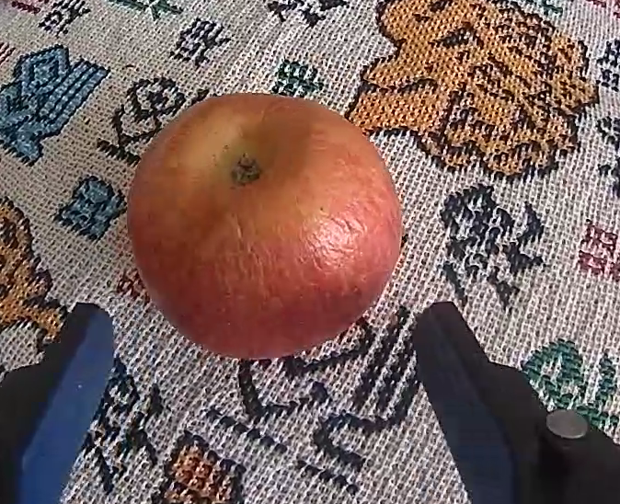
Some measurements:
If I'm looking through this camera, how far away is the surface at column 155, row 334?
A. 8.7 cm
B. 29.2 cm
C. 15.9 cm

C

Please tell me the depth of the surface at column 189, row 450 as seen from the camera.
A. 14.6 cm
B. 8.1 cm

A

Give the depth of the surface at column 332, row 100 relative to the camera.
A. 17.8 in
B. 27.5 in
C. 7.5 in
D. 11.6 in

C

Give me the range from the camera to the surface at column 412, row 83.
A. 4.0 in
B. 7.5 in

B

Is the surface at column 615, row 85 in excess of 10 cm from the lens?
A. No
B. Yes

B

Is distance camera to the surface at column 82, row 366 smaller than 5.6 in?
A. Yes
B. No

A

